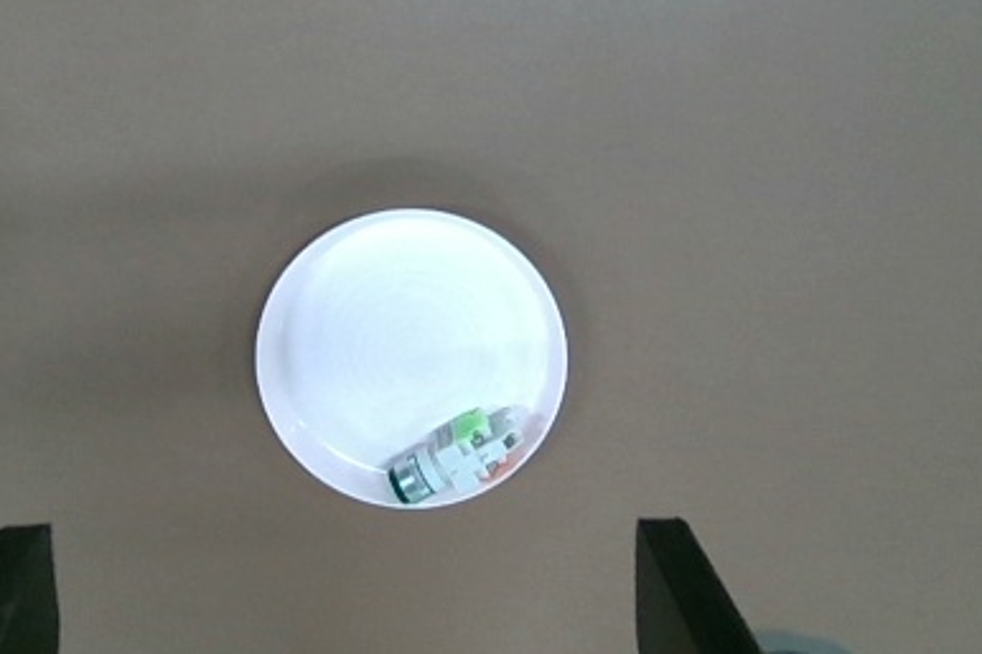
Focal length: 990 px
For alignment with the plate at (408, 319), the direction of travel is right.
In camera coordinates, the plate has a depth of 59.5 cm.
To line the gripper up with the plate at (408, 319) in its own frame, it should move 1.3 cm to the right and 7.3 cm down.
